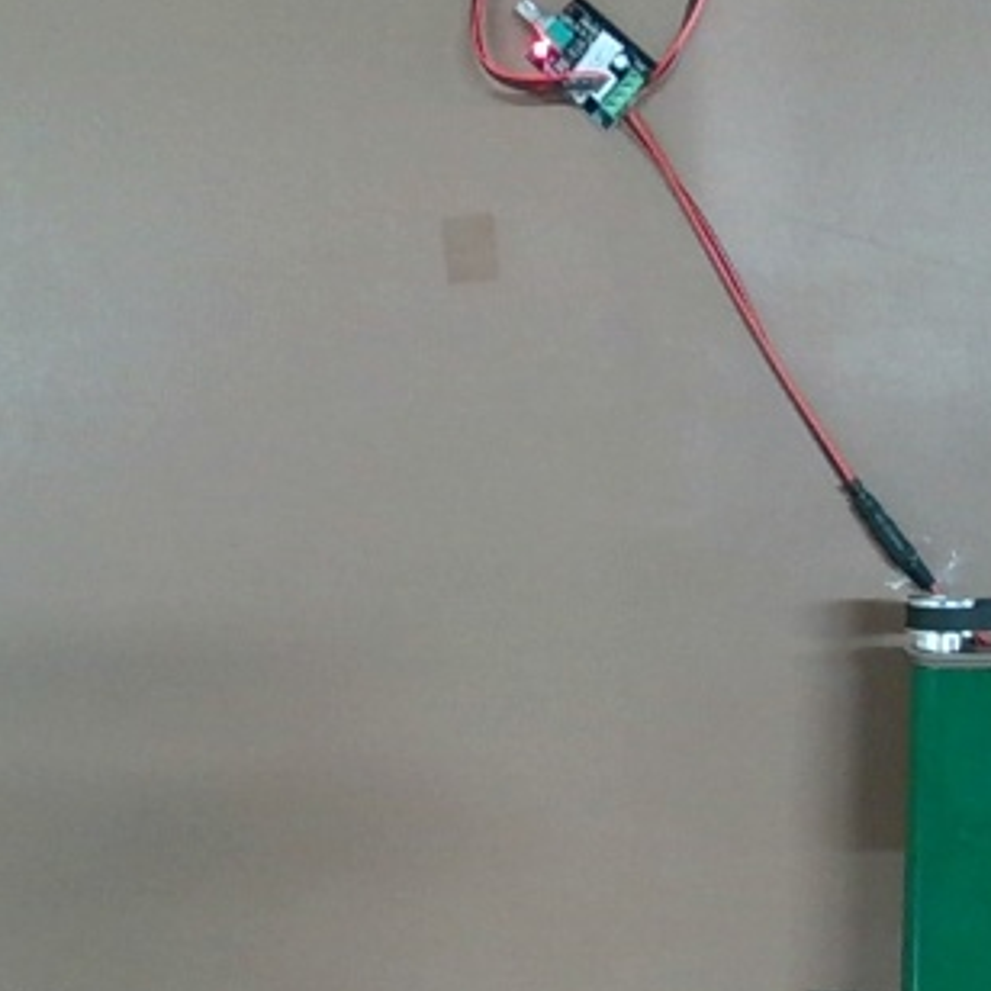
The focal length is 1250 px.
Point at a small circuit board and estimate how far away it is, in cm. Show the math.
Pixel: (580, 43)
Endpoints: (522, 1), (635, 101)
Apparent size = sqrt((635 - 522)**2 + (101 - 1)**2) = 151 px
True size ~ 6.7 cm
Depth = focal length * true size / apparent size = 1250 * 6.7 / 151 = 55.5 cm
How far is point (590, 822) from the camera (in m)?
0.584
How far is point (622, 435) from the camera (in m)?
0.567
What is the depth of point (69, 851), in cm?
59.5
